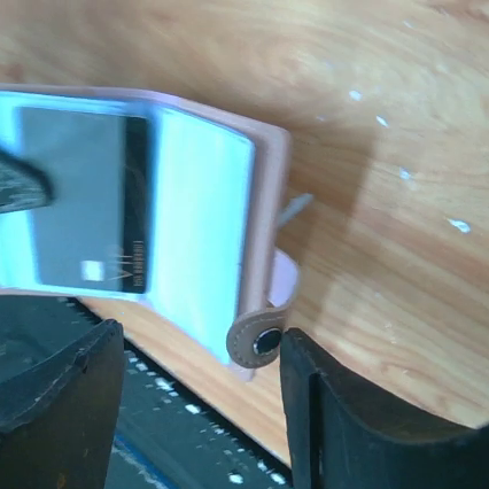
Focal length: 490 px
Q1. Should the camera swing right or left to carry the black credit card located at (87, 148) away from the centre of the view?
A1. right

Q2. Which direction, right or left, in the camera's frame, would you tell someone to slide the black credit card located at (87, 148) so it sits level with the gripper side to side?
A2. right

